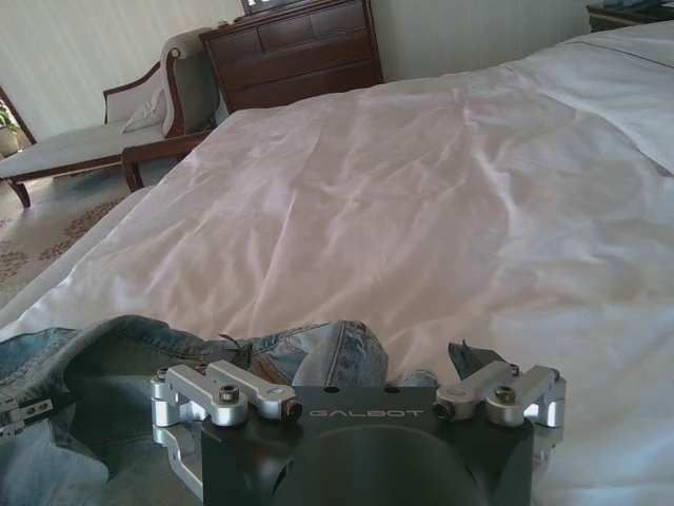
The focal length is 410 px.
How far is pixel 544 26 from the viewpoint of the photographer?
295.8 centimetres

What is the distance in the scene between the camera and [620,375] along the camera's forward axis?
1.198 ft

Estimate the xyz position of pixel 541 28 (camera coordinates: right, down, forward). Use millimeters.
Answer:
(1525, -1648, 2963)

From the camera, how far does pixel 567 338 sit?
0.412 m

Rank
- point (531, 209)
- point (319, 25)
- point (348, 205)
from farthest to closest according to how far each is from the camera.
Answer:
point (319, 25), point (348, 205), point (531, 209)

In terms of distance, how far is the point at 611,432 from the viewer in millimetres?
330

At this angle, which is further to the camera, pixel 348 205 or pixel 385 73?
pixel 385 73

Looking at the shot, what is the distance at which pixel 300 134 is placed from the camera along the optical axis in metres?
1.144

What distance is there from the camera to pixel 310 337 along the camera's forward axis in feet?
1.431

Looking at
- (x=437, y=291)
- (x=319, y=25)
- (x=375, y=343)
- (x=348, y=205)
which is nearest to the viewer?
(x=375, y=343)

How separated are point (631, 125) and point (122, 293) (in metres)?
0.906

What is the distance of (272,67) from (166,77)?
69.7cm

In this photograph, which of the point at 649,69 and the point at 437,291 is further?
the point at 649,69

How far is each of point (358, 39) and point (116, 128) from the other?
79.84 inches

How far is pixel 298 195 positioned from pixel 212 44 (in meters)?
2.492

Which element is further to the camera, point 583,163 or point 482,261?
point 583,163

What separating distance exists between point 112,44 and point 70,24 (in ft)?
1.097

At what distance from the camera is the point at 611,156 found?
668mm

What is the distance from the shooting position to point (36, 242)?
267.8cm

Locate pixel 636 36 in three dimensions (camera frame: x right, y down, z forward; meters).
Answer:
(0.764, -0.551, 1.025)

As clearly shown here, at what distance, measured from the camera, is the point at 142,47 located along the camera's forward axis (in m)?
3.274

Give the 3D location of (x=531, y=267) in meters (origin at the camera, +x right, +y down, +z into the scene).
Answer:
(0.251, 0.015, 0.517)

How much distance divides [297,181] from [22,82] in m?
3.953
